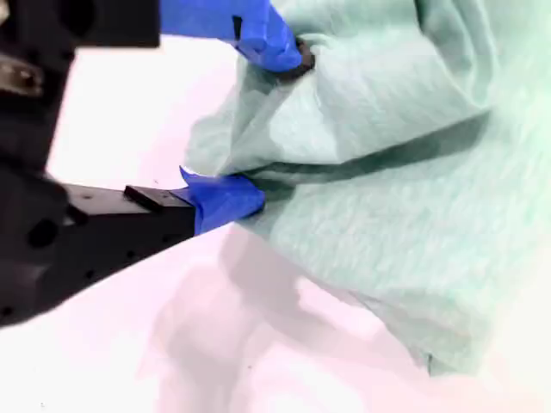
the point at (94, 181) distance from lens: 289 mm
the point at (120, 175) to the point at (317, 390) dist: 207 mm
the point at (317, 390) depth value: 148 mm
